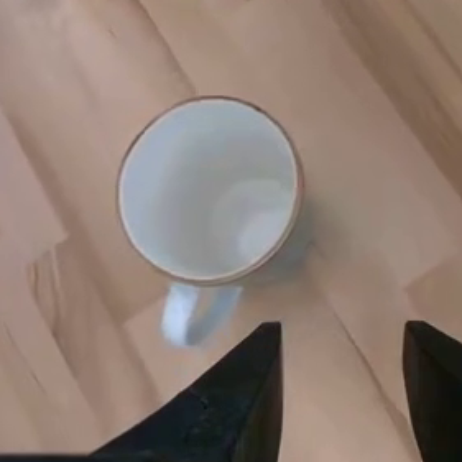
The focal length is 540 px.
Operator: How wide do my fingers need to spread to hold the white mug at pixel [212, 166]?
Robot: 0.091 m
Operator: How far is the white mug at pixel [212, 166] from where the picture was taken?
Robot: 0.310 m
